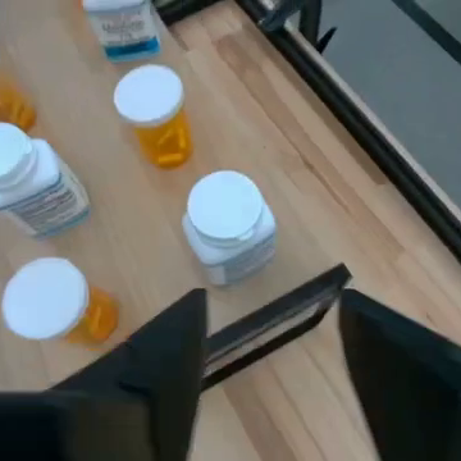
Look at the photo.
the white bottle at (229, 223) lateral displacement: Left by 1.6cm.
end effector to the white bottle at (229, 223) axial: 10.8cm.
